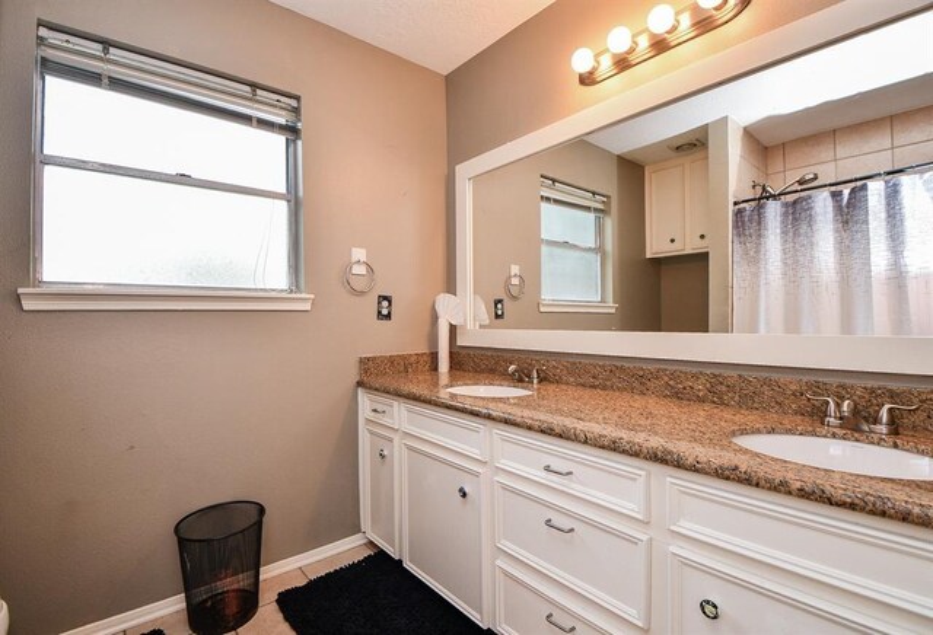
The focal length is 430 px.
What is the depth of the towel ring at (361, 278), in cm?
206.1
